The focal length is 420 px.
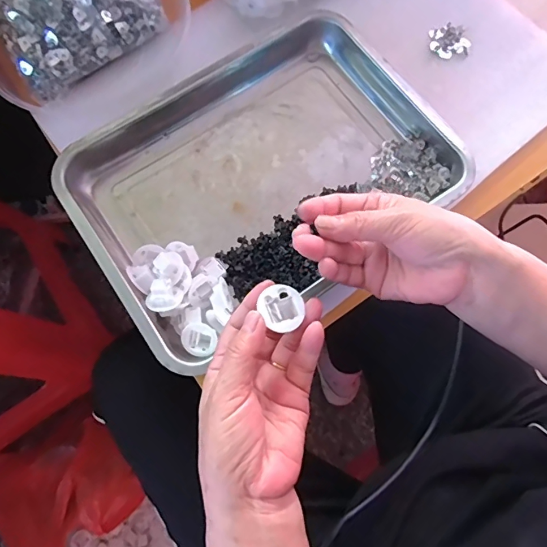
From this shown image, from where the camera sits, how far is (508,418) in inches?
17.38

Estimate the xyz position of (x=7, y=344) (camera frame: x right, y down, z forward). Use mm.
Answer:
(-374, 99, 595)

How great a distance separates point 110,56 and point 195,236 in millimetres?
246

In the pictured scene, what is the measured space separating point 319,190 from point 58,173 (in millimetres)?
270

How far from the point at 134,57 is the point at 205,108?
0.390ft

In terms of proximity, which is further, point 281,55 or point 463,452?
point 281,55

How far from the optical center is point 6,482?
0.819 meters

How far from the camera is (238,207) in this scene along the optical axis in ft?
1.504

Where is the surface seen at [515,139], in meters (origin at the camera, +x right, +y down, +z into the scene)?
(0.274, -0.152, 0.479)

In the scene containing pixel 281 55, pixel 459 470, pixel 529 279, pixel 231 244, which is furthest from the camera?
pixel 281 55

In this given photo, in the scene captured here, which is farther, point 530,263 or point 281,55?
point 281,55

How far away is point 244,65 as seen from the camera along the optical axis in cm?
48.8

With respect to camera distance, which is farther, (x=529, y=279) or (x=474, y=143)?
(x=474, y=143)

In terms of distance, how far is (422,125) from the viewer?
46.6 cm

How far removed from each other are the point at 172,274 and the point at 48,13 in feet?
1.043

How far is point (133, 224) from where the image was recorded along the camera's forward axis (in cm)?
45.0

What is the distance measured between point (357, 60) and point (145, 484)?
516 mm

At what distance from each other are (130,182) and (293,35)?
0.253 metres

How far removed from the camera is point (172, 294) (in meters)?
0.401

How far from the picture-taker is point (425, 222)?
0.295 meters

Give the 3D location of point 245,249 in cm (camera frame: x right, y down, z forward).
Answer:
(-2.9, -2.5, 43.6)

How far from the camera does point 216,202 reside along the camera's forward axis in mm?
460

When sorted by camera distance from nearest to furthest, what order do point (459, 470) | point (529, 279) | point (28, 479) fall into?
1. point (529, 279)
2. point (459, 470)
3. point (28, 479)
